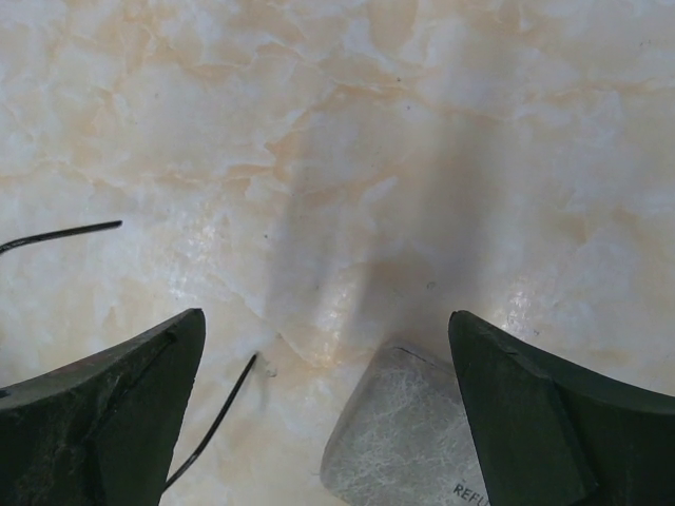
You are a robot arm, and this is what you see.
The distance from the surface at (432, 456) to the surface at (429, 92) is 6 inches.
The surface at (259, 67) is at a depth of 7 inches.
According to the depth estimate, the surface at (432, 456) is 6 inches from the camera.
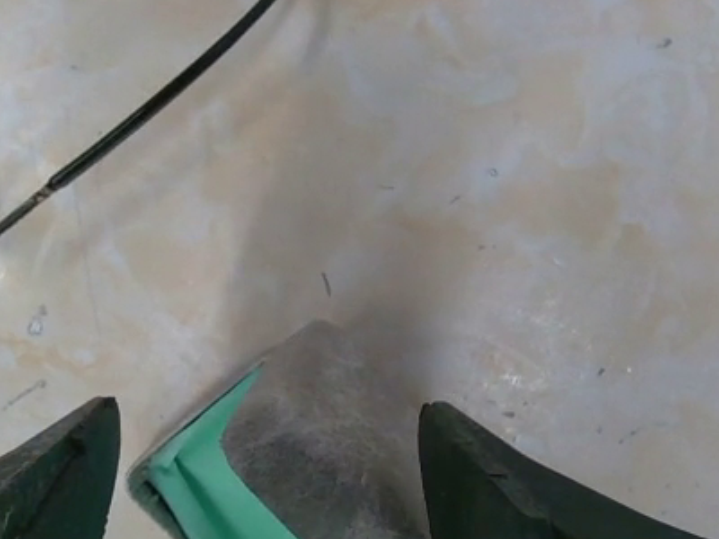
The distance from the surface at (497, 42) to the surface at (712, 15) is 2 inches.
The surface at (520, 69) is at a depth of 8 inches.
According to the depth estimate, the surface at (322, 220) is 8 inches from the camera.
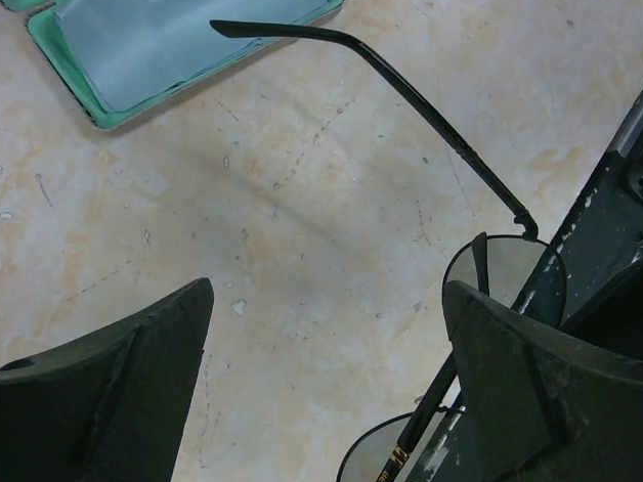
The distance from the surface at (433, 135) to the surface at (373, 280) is 4 inches.
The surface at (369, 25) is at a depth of 10 inches.
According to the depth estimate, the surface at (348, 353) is 10 inches from the camera.
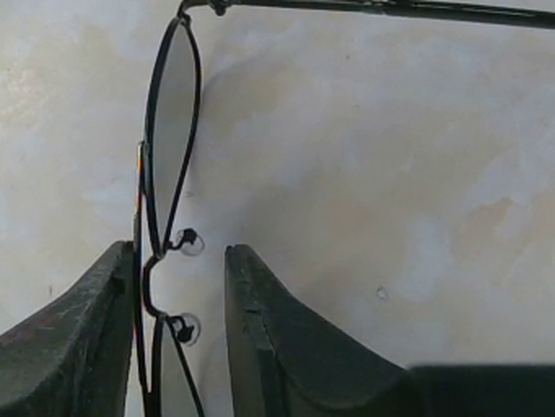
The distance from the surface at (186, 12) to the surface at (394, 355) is 5 inches.
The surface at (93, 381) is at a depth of 3 inches.
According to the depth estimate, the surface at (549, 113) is 8 inches from the camera.
